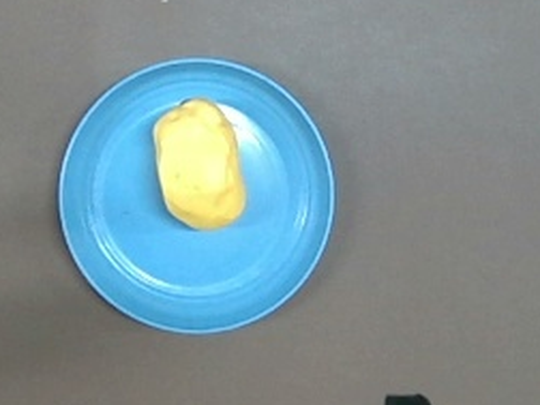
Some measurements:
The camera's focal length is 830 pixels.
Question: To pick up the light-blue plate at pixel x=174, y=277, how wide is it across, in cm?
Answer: approx. 19.9 centimetres

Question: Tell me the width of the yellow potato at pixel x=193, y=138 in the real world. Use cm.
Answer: approx. 5.4 centimetres

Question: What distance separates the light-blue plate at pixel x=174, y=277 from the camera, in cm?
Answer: approx. 60.9 centimetres

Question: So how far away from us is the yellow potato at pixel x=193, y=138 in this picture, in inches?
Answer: approx. 22.3 inches

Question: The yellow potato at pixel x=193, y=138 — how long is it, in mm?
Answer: approx. 89 millimetres

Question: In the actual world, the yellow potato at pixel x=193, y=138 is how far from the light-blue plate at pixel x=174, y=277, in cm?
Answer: approx. 11.3 centimetres

